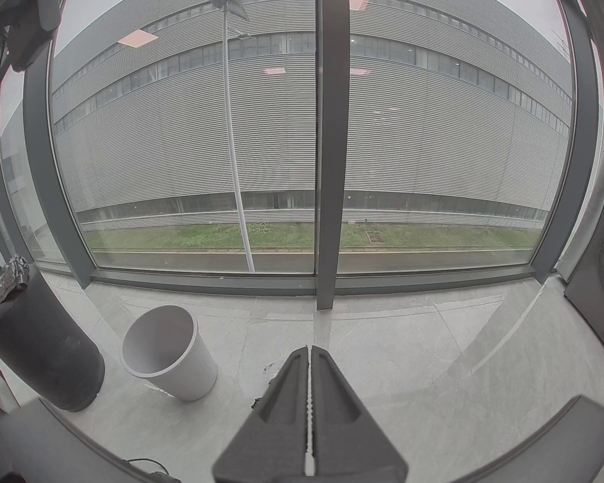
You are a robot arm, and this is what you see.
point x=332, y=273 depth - 667 millimetres
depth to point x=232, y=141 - 602 millimetres
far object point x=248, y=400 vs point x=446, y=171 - Point x=446, y=171
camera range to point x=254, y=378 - 523 millimetres
